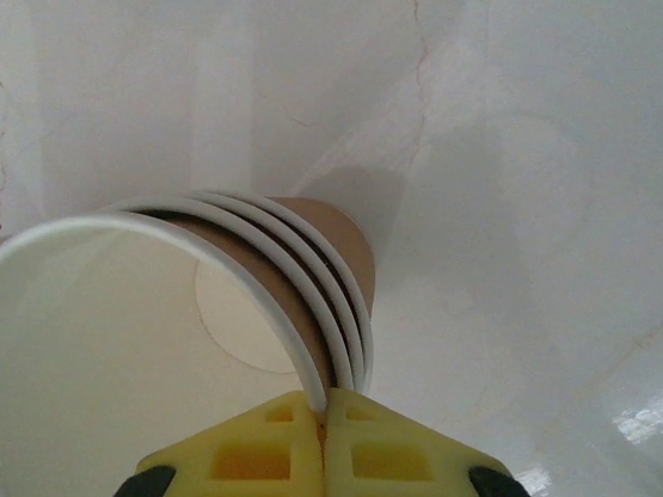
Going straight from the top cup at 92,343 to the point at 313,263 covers 8 cm.
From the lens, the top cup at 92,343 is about 13 cm away.
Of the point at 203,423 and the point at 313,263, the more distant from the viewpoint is the point at 203,423.
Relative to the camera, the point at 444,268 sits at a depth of 21 cm.
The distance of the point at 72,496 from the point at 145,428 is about 3 cm.
